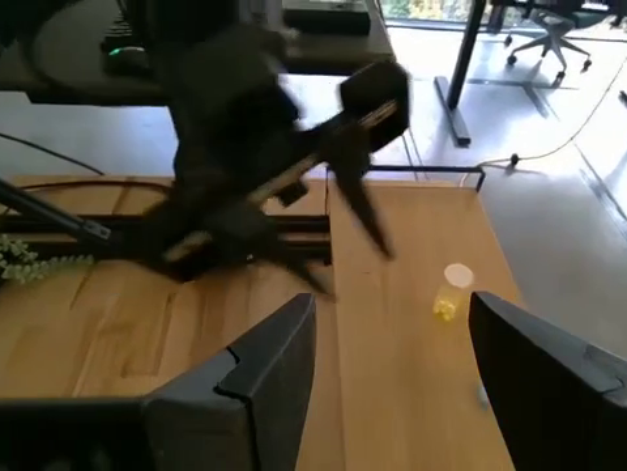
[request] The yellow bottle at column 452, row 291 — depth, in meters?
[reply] approximately 0.427 m
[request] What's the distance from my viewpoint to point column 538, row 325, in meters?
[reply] approximately 0.079 m
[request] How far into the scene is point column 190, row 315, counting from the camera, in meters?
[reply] approximately 0.577 m
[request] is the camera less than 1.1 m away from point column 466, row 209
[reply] yes
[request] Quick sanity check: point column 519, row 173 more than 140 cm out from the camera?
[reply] yes
